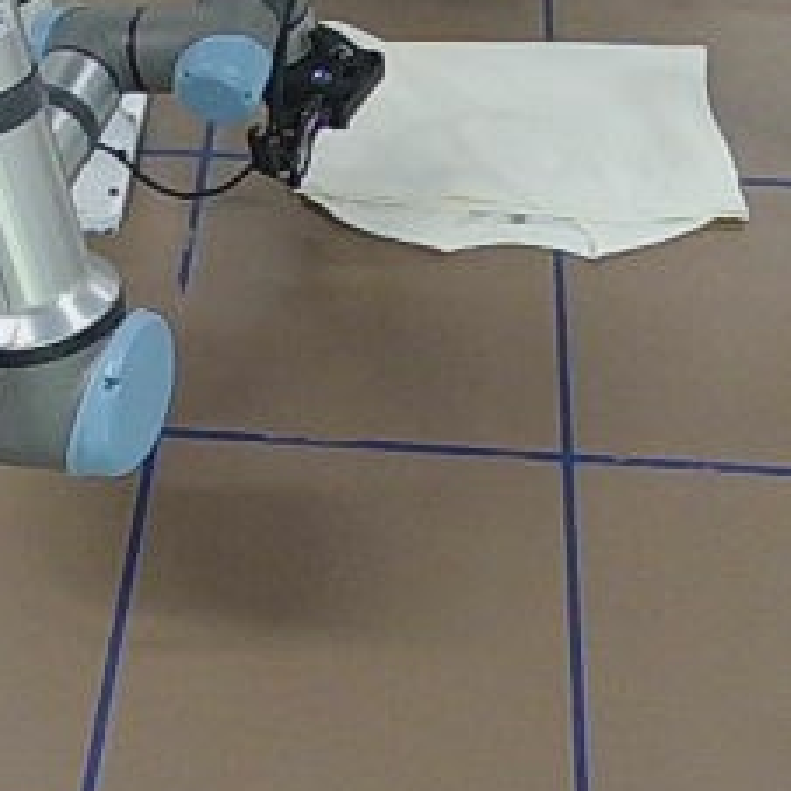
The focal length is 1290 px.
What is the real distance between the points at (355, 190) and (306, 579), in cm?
50.1
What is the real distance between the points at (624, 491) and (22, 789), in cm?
60.4
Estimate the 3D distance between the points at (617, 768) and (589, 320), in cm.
49.4
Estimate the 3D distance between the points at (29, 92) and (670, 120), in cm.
95.0
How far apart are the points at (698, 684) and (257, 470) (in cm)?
44.2
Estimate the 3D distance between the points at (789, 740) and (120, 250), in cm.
82.9
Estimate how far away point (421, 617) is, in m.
1.137
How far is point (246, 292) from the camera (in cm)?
135.9
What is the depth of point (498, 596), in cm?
115.1
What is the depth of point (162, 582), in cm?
115.7
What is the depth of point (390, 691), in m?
1.094
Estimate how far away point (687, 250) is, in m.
1.399
